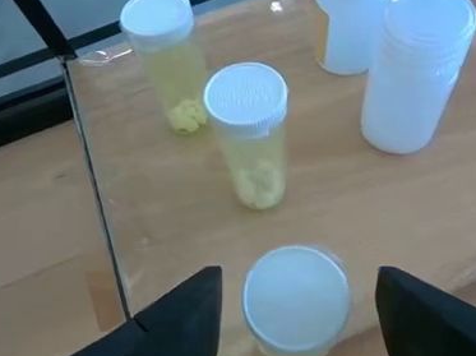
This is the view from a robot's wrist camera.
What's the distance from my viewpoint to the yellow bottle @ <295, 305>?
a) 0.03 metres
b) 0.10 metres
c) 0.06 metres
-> b)
